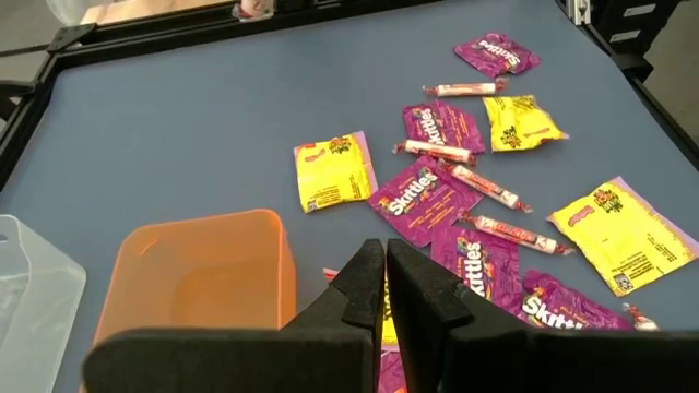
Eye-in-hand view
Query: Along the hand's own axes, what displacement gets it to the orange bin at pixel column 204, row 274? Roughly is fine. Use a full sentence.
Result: Move 143 mm to the left, 116 mm down and 178 mm forward.
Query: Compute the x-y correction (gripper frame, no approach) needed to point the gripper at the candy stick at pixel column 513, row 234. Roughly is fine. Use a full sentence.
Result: It's 126 mm to the right and 73 mm down in the gripper's frame.
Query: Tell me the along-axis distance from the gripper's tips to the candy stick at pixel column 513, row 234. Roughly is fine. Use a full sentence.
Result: The candy stick at pixel column 513, row 234 is 174 mm ahead.
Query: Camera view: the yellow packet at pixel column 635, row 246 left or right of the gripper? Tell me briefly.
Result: I'm going with right.
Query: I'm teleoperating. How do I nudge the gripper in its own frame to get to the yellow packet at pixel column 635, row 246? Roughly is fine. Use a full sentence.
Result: Move the gripper 216 mm to the right, 75 mm down and 155 mm forward.
